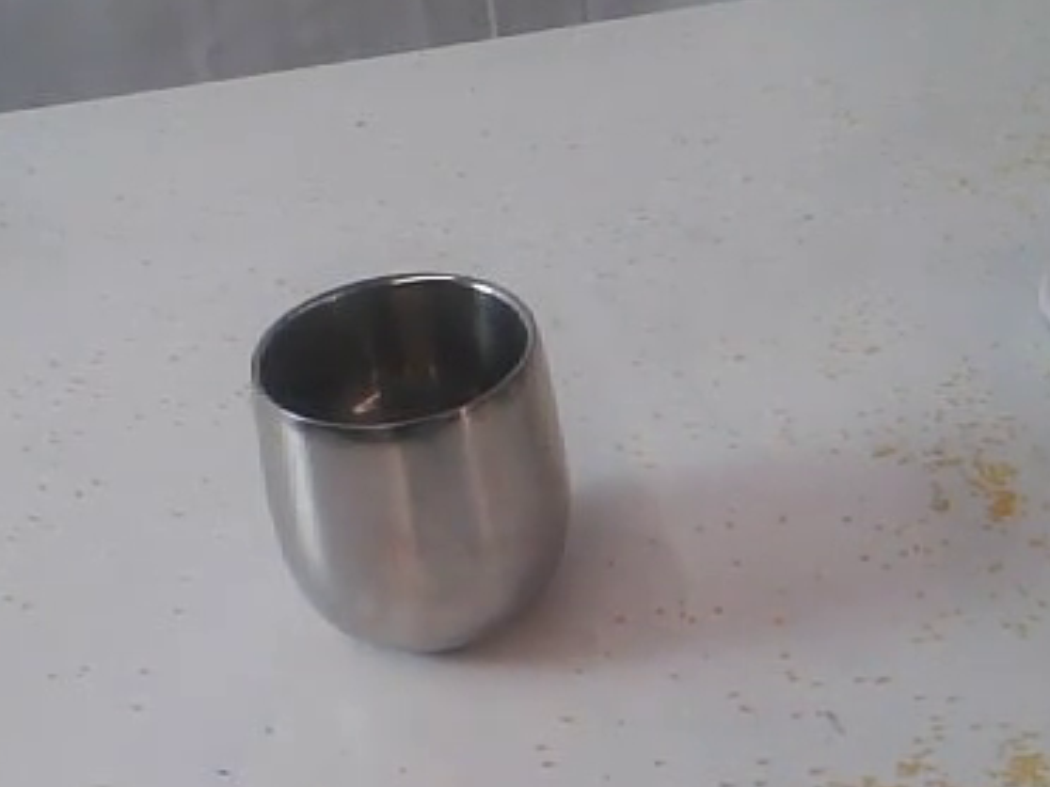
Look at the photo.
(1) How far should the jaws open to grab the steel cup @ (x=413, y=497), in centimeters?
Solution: about 7.1 centimeters
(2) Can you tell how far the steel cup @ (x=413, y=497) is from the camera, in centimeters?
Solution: about 31.2 centimeters
